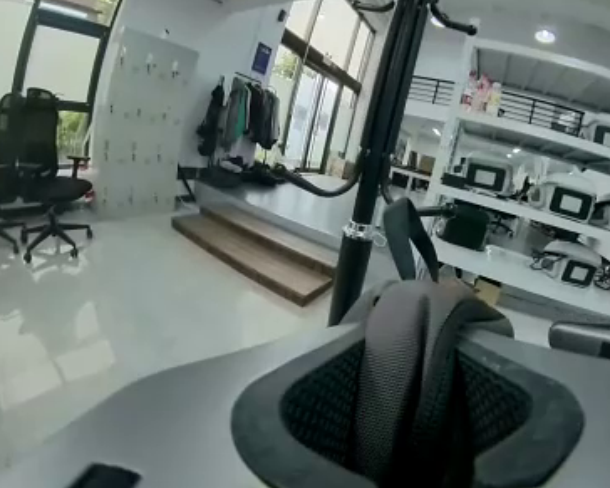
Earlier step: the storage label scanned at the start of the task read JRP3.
[request] The rack seen at (389, 96) vs the shoulder strap seen at (406, 356), which is nearer the lens?
[reply] shoulder strap
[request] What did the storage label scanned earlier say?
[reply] The storage label scanned earlier read JRP3.
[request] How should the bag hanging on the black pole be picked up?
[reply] Grip it by a strap or its top loop and lift it clear of the hook without tipping the pole.
[request] What's the as-the-crow-flies distance from the rack seen at (389, 96) to the shoulder strap seen at (406, 356)? [cm] Just the number.
[reply] 33.1
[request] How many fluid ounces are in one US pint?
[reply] One US pint contains 16 US fluid ounces.
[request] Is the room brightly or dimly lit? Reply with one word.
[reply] Brightly
[request] Find the distance between the point at (558, 175) and the camera. [cm] Just the number.
[reply] 79.7
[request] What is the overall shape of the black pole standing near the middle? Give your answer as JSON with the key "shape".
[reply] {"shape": "long, thin and cylindrical"}
